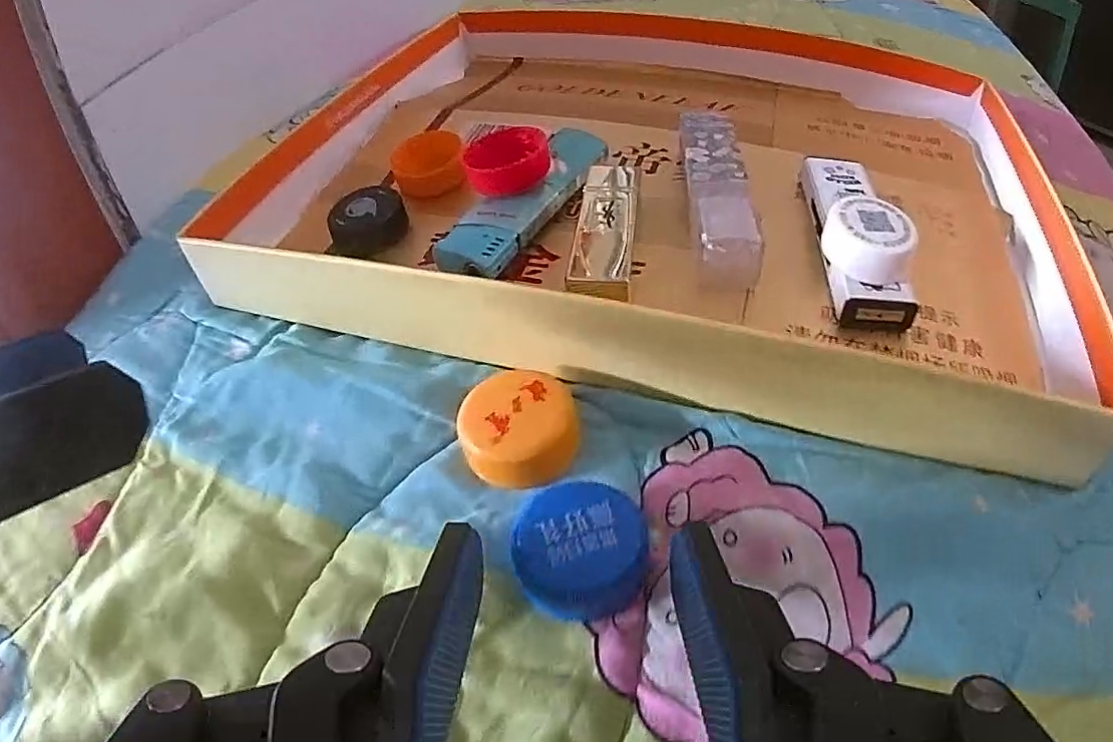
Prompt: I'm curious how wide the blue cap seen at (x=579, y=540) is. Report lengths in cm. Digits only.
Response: 2.9

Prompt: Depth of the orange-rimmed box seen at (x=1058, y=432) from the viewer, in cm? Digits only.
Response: 12.0

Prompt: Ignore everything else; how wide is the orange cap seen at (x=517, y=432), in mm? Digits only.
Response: 30

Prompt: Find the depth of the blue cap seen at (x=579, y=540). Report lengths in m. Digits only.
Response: 0.125

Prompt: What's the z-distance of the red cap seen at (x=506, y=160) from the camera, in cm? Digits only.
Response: 20.9

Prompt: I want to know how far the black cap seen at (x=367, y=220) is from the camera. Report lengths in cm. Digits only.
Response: 20.6

